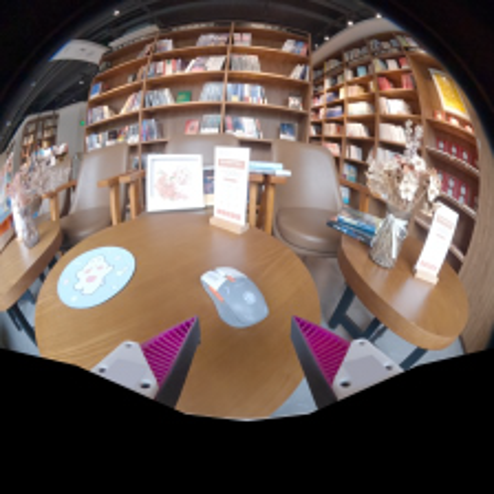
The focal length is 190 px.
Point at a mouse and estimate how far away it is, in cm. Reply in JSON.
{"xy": [237, 298], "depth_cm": 25.3}
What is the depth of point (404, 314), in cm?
26.0
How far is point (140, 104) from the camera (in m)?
1.316
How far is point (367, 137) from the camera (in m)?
1.825
